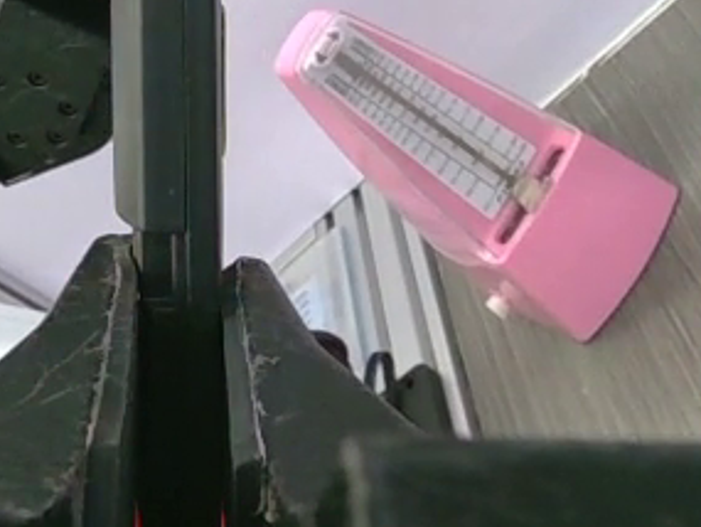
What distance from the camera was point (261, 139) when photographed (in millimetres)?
779

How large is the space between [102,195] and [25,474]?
738 mm

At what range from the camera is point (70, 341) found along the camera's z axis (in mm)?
105

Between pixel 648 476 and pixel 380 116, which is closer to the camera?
pixel 648 476

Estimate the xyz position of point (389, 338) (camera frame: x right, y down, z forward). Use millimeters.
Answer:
(22, 45, 682)

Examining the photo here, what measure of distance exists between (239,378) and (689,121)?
525mm

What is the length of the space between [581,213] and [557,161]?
0.094 ft

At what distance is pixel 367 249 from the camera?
0.756 metres

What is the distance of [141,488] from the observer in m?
0.122

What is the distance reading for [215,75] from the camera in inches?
4.60

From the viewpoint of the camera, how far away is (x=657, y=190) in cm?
55.4

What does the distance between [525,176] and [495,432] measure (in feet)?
0.443

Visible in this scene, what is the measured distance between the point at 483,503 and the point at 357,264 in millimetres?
721

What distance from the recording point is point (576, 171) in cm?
53.3

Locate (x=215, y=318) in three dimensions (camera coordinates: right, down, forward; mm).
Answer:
(-16, 6, 122)

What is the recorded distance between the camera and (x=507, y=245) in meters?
0.532

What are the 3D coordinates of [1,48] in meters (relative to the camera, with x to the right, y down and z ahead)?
(-0.104, -0.063, 0.300)

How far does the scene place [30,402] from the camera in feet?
0.291

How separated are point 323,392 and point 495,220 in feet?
1.482
